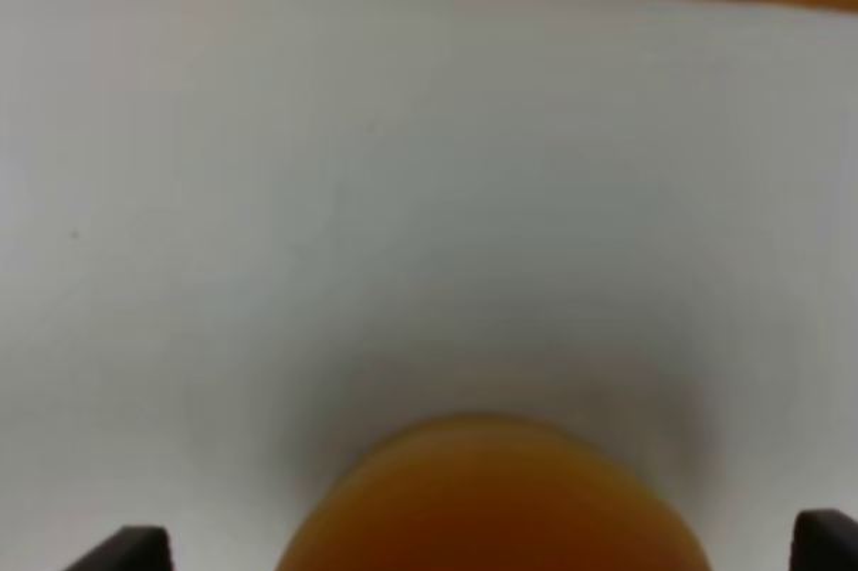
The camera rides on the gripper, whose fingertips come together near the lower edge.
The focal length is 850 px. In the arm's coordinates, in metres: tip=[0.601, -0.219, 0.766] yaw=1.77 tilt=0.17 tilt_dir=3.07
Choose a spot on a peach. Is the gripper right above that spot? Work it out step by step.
Peach: pixel (495, 557)
Going straight down, the gripper lands at: (485, 565)
Error right in the image: about 0.000 m
Error up in the image: about 0.007 m
Image right, in the arm's axes = (cos(yaw), sin(yaw)) = (cos(1.77), sin(1.77)) = (-0.198, 0.980)
Image up, in the arm's axes = (-sin(yaw), cos(yaw)) = (-0.980, -0.198)
Move = error right * image right + error up * image up = 0.000 * (-0.198, 0.980) + 0.007 * (-0.980, -0.198) = (-0.007, -0.001) m
Goal = tip + move = (0.601, -0.219) + (-0.007, -0.001) = (0.594, -0.220) m
Distance to move = sqrt((-0.007)^2 + (-0.001)^2) = 0.007 m
Lined up (within 0.02 m)? 0.007 < 0.02, so yes
